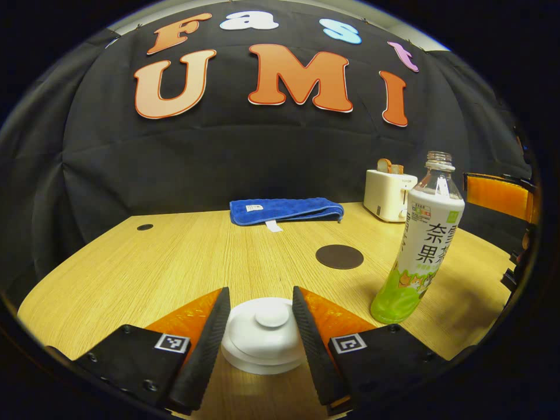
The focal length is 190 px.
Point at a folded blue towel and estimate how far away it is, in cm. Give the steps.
Pixel: (285, 210)
Edge pixels: (230, 213), (342, 207)
Apparent span = sqrt((342 - 230)^2 + (213 - 207)^2) = 112 px
Real span ≈ 35.9 cm
Distance from the camera = focal length * real span / apparent span = 190 * 35.9 / 112 = 60.9 cm
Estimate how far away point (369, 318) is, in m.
0.174
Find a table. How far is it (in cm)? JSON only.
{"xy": [165, 262], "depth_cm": 34.2}
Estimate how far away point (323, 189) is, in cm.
63.4
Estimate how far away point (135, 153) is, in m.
0.525
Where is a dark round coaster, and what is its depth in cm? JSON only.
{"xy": [339, 257], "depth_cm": 34.0}
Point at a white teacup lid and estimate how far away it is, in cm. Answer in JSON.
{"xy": [264, 332], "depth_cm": 11.0}
